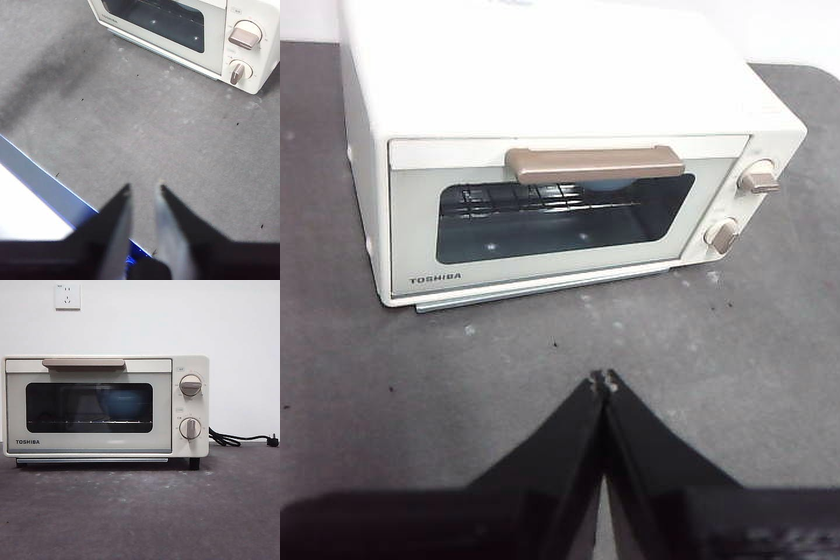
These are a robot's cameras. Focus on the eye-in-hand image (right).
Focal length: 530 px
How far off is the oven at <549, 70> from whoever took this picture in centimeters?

40.9 cm

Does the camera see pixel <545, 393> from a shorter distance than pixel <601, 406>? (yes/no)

no

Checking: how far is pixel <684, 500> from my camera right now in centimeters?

5.5 cm

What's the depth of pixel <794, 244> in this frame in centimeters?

67.9 cm

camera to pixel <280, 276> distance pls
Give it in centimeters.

48.4 cm

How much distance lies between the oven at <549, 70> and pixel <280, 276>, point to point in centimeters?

29.2 cm

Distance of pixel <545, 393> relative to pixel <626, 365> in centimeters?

8.7 cm

